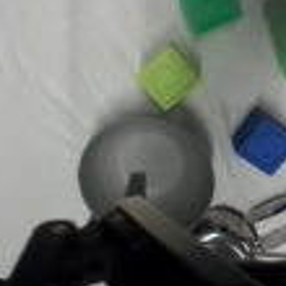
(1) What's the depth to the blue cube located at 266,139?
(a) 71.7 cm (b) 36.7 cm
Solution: (b)
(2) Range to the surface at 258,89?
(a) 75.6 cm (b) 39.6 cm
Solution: (b)
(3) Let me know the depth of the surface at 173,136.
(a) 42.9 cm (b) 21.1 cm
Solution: (a)
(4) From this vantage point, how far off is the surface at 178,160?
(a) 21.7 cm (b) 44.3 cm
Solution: (b)
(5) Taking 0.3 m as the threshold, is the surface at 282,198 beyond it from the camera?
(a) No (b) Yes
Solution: (b)
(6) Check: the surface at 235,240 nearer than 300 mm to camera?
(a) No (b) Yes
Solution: (a)
